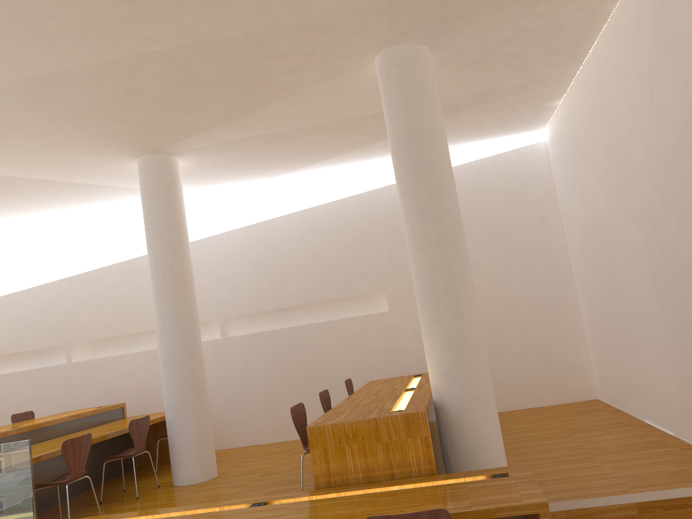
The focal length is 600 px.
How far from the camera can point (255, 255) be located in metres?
7.77

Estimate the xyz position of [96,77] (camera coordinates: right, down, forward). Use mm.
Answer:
(-1833, -1337, 4399)

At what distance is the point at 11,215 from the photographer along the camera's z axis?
755 cm

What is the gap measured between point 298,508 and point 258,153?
13.5 feet

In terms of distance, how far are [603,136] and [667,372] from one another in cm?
198

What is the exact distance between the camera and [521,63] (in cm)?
505

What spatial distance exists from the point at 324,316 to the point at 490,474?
4524 millimetres

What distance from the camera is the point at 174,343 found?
582 centimetres

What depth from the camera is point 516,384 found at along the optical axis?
23.2 ft

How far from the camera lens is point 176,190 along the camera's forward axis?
6.12 metres

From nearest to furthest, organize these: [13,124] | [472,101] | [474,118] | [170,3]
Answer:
[170,3] < [13,124] < [472,101] < [474,118]

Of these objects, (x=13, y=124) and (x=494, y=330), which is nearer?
(x=13, y=124)

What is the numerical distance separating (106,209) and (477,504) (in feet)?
21.2

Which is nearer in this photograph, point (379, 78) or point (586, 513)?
point (586, 513)

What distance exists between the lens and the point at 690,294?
3.85 m

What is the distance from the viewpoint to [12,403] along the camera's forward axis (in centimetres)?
812

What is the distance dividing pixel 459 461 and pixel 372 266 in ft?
12.2

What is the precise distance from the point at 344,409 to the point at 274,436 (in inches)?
135

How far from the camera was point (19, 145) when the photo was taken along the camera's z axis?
18.2 feet

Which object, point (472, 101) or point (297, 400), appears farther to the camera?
point (297, 400)

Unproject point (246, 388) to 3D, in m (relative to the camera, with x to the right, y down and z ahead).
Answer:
(-1.26, 1.63, 7.60)

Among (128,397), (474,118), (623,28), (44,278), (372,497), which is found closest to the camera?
(372,497)

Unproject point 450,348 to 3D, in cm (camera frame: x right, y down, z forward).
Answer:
(71, 61, 409)
